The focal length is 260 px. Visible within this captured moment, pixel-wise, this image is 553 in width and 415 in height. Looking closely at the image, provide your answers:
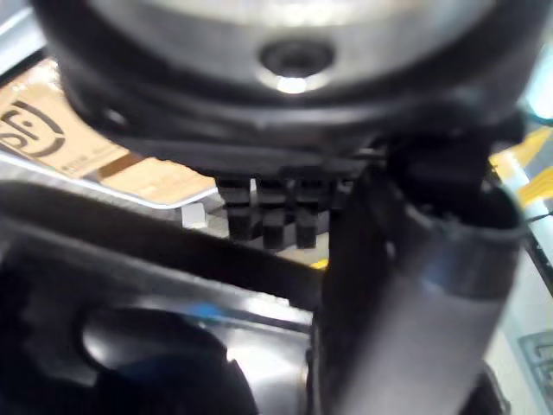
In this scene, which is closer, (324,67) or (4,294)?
(324,67)

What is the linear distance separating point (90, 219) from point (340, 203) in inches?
3.56

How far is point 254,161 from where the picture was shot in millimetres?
59

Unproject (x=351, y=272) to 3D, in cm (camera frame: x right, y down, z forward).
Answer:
(1.4, 1.1, 5.7)

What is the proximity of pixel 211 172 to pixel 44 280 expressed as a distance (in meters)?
0.062

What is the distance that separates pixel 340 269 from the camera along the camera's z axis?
0.204ft

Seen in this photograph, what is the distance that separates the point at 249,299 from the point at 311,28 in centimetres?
7.4

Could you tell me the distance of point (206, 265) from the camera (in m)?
0.084

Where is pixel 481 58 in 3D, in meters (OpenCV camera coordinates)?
(0.031, -0.026, 0.041)

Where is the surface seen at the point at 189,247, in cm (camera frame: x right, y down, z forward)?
(-3.3, 0.9, 8.6)

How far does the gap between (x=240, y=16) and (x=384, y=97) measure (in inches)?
1.02

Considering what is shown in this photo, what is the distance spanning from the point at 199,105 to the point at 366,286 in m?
0.046

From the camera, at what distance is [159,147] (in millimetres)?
55

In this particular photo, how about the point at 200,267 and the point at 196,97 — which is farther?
the point at 200,267

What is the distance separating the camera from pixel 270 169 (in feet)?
0.213

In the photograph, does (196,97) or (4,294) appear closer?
(196,97)

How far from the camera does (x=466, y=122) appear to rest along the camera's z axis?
4.7 cm

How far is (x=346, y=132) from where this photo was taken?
0.159ft

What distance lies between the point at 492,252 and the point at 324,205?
7.9cm

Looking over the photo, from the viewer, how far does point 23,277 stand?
81 mm

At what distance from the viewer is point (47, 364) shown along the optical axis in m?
0.081
